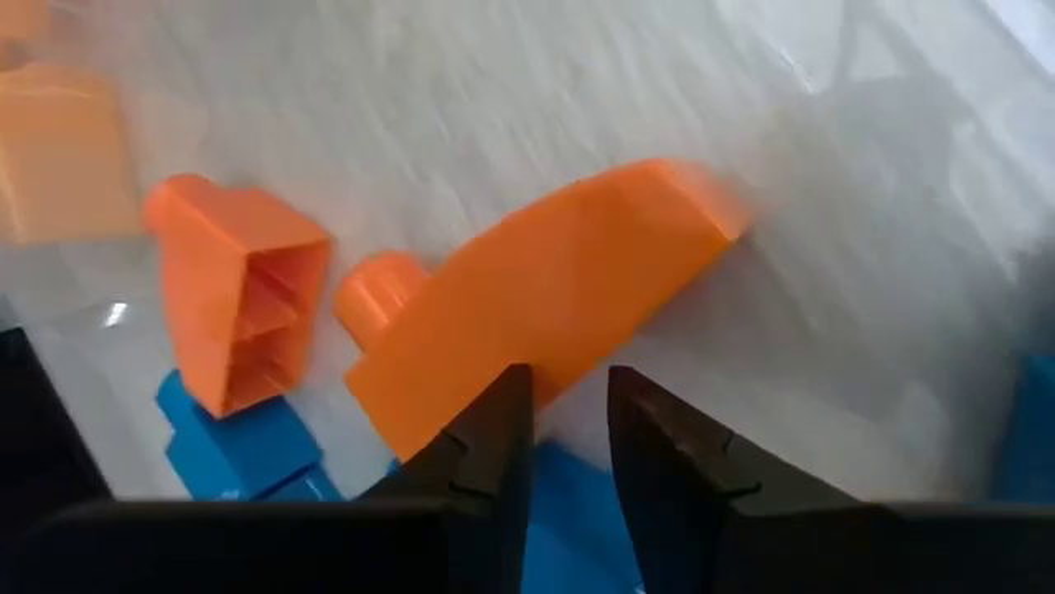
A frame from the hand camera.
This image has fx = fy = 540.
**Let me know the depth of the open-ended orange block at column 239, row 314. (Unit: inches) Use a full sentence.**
The open-ended orange block at column 239, row 314 is at a depth of 6.6 inches.

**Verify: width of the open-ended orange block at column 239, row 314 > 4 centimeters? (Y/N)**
Y

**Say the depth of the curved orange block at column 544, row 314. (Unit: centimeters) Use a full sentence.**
The estimated depth of the curved orange block at column 544, row 314 from the camera is 9.9 centimeters.

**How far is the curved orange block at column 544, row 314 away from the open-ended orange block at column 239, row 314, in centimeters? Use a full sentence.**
The distance from the curved orange block at column 544, row 314 to the open-ended orange block at column 239, row 314 is 11.5 centimeters.

